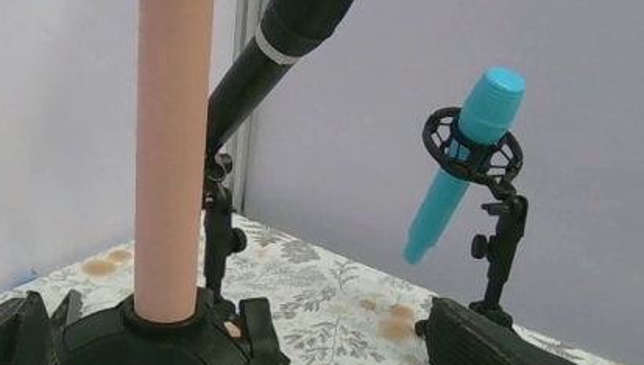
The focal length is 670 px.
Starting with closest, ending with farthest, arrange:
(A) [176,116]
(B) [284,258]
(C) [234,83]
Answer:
(A) [176,116] → (C) [234,83] → (B) [284,258]

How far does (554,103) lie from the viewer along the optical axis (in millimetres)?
789

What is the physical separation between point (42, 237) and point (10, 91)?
0.180m

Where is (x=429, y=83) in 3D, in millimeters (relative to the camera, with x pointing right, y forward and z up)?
(129, 855, 120)

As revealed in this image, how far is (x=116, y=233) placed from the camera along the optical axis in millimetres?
848

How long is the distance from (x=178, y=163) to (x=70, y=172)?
63.0cm

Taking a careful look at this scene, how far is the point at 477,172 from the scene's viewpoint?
0.622 metres

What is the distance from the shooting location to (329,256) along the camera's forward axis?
0.894m

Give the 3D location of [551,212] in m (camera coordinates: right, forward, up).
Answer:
(0.265, 0.820, -0.037)

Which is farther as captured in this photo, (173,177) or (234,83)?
(234,83)

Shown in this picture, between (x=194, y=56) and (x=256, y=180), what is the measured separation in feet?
2.822

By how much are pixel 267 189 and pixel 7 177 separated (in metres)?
0.423

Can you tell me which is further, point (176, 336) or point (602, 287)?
point (602, 287)

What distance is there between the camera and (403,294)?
82.5 centimetres

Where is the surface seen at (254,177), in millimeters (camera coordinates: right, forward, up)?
(-105, 1026, 7)

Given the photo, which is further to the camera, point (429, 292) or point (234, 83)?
point (429, 292)

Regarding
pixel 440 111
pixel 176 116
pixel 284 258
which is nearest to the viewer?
pixel 176 116

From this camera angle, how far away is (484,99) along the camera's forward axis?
0.605 m

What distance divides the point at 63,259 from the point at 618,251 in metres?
0.645

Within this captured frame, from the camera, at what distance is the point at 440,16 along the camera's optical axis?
0.828 m

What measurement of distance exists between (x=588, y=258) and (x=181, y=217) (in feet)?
2.364

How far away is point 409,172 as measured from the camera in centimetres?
89.8

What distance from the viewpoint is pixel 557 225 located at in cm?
81.9
